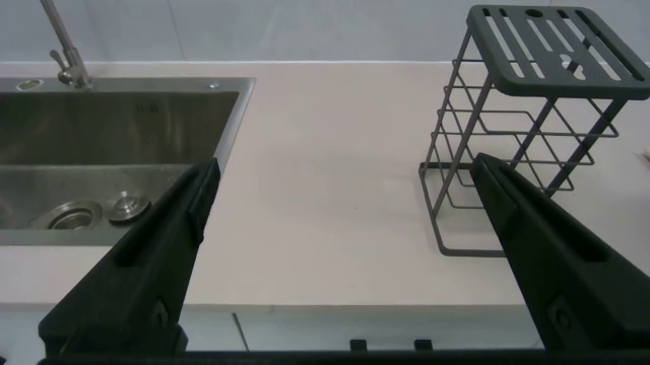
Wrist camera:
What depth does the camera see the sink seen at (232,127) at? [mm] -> 543
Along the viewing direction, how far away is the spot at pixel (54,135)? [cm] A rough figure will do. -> 68
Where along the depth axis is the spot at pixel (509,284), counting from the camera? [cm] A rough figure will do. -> 34
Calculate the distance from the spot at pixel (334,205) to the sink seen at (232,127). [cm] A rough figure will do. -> 24
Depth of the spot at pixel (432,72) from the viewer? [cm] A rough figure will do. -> 70
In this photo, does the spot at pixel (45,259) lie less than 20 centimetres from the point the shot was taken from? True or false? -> False
